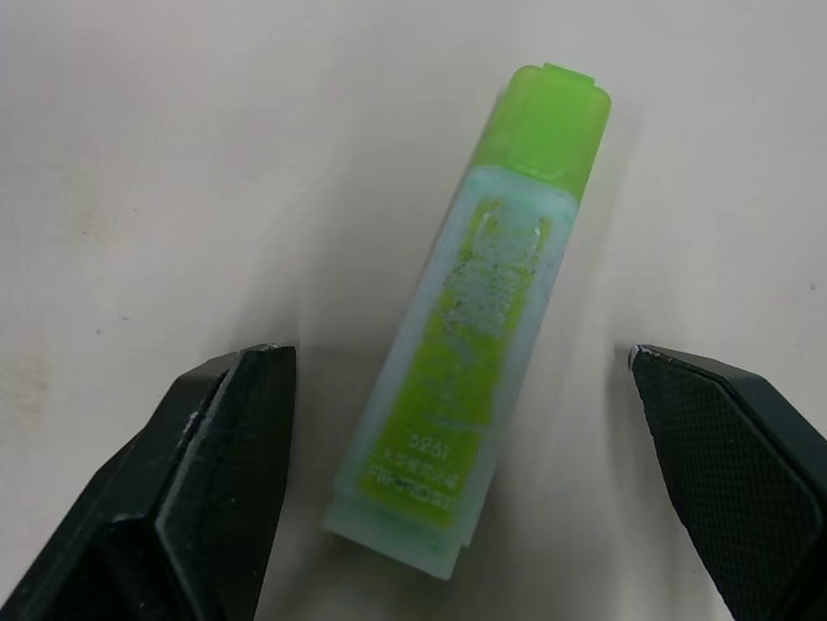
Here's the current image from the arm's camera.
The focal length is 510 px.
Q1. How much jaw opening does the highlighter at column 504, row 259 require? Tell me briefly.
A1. Approximately 2 cm.

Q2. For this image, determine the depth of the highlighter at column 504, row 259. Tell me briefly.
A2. About 9 cm from the camera.

